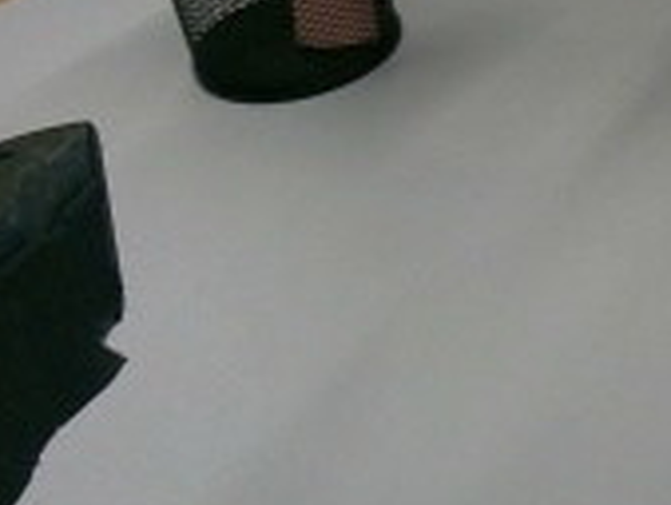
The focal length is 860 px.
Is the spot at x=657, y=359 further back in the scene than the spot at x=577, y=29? Nope
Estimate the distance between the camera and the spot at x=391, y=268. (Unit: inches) Roughly 9.3 inches
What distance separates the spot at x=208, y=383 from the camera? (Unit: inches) Roughly 8.7 inches
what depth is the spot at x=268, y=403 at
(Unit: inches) Roughly 8.3 inches
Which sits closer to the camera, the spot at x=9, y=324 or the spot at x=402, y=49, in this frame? The spot at x=9, y=324
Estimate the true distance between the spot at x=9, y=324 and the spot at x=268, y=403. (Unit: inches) Roughly 5.3 inches
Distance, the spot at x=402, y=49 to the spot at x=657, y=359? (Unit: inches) Roughly 7.1 inches
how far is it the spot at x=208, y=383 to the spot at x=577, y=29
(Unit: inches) Roughly 7.6 inches
